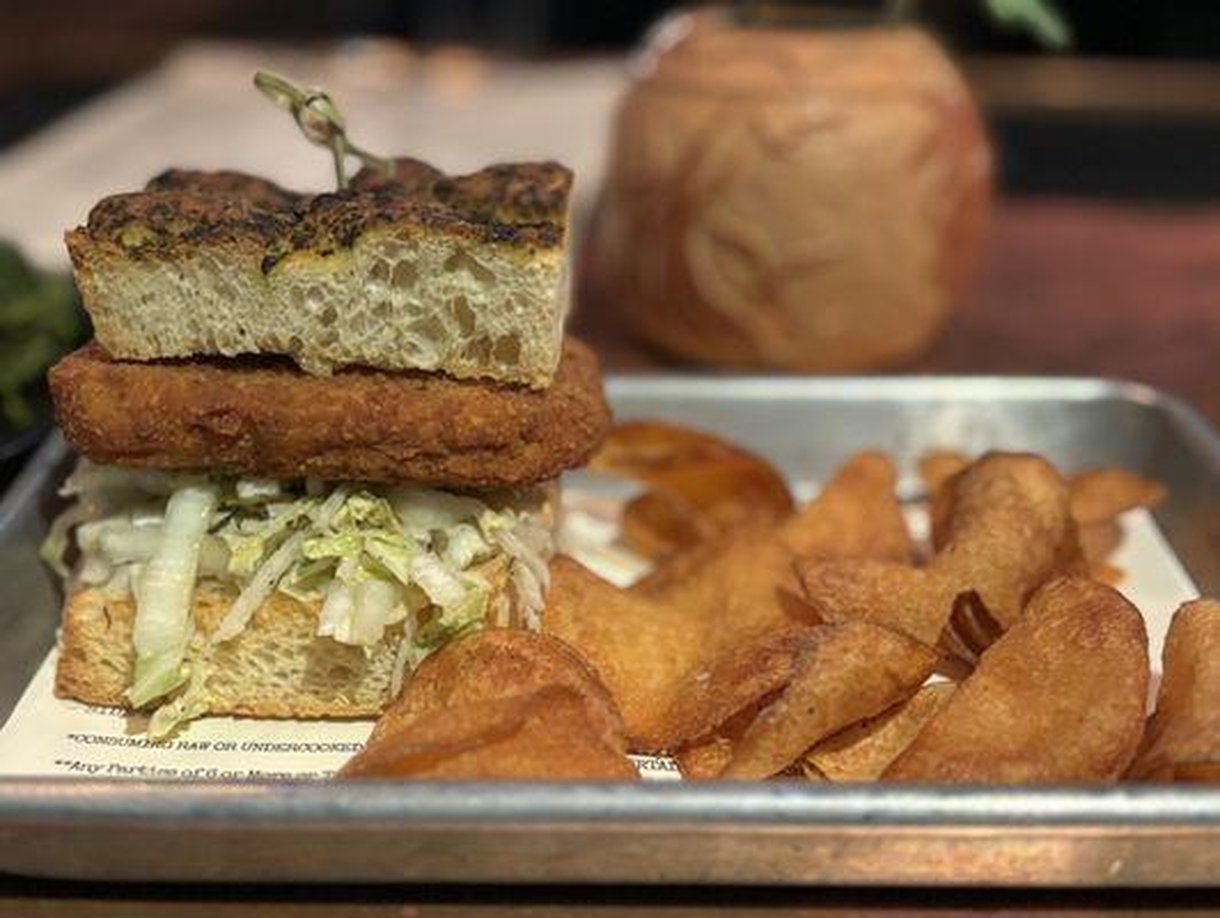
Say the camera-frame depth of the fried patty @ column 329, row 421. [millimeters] I'd estimate 484 mm.
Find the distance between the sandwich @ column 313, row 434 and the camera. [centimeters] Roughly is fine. Looks like 49 cm.
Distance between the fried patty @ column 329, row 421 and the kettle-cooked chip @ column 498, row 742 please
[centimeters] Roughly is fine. It's about 9 cm.
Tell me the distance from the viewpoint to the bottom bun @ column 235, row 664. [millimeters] I'd say 496 mm.
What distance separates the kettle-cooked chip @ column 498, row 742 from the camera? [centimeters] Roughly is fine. Looks like 44 cm.
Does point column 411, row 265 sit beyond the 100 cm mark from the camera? No
